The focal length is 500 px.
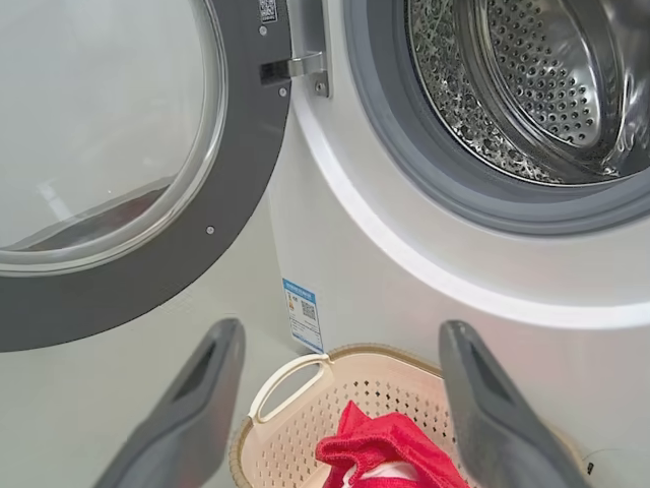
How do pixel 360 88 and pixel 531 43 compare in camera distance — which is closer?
pixel 360 88

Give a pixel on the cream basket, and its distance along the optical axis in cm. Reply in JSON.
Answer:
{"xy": [282, 432], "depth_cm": 47.7}

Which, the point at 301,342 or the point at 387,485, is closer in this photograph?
the point at 387,485

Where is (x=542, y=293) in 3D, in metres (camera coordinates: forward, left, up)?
(0.418, -0.181, -0.041)

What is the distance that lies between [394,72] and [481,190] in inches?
5.34

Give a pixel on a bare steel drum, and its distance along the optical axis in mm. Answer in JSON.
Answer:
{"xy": [557, 47], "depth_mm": 663}

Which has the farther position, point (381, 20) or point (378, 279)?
point (378, 279)

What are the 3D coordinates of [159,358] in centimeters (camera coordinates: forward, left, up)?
(74.5, 25.1, -17.3)

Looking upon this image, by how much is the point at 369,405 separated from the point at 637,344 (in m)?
0.274

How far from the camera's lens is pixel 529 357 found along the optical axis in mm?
432

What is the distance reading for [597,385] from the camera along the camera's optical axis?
0.398m

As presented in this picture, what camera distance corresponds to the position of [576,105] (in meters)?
0.676

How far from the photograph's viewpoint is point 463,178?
17.60 inches

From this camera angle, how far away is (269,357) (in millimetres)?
725

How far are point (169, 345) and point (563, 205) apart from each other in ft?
1.985

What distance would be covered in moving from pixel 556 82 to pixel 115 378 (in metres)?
0.734

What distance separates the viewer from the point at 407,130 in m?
0.465

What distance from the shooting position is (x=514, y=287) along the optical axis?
0.434 meters

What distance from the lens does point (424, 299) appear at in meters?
0.491
